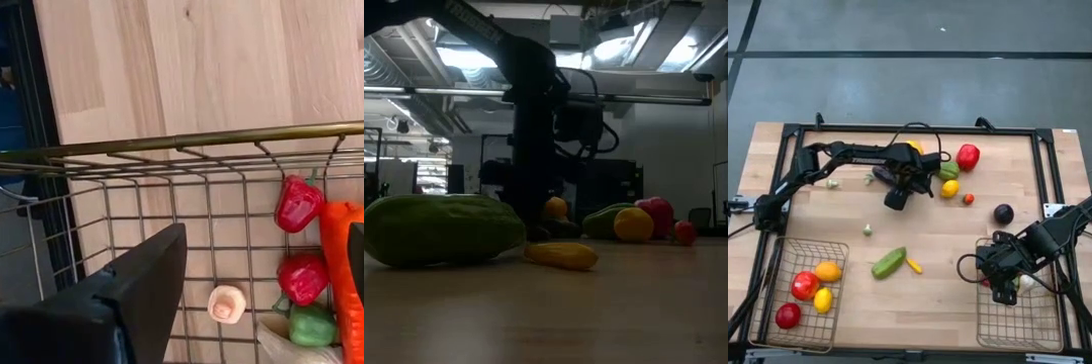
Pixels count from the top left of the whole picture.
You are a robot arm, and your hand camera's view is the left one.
distance from the mushroom near (x=225, y=302) to the spot at pixel (x=226, y=62)? Round it.
0.18 m
The spot at pixel (x=336, y=34) further away than the spot at pixel (x=254, y=306)? Write 1 for yes and 0 for no.
0
What's the range from the camera to the mushroom near (x=225, y=302)? Round it.
0.25 m
Camera-to-spot at pixel (x=129, y=133) range? Round it.
0.28 m
The spot at pixel (x=226, y=62) and the spot at pixel (x=59, y=82): which one is nearer to the camera?
the spot at pixel (x=226, y=62)
Find how much deeper the spot at pixel (x=94, y=84) is than the spot at pixel (x=248, y=49) in this image. Round it.
0.05 m
From the spot at pixel (x=336, y=34), how far is the spot at pixel (x=129, y=133)? Round it.
0.17 m
